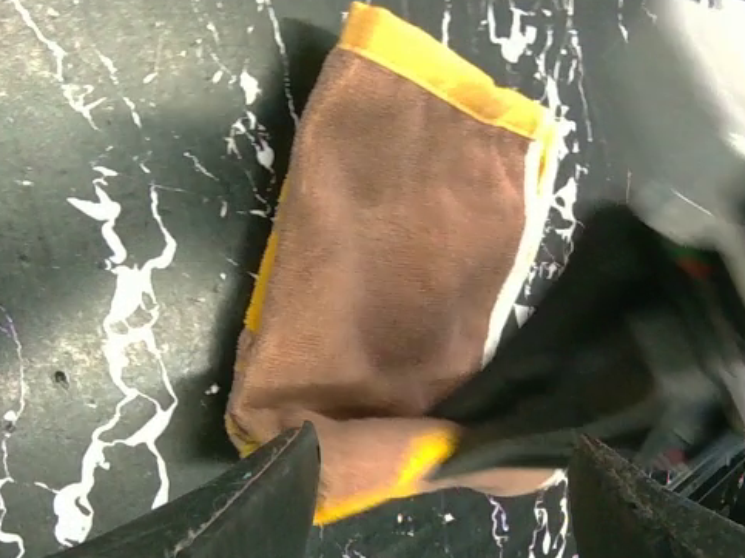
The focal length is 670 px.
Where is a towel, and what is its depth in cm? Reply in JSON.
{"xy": [420, 173], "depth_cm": 24.9}
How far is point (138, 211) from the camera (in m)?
0.20
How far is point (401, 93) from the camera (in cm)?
22.9
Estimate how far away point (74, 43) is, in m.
0.18
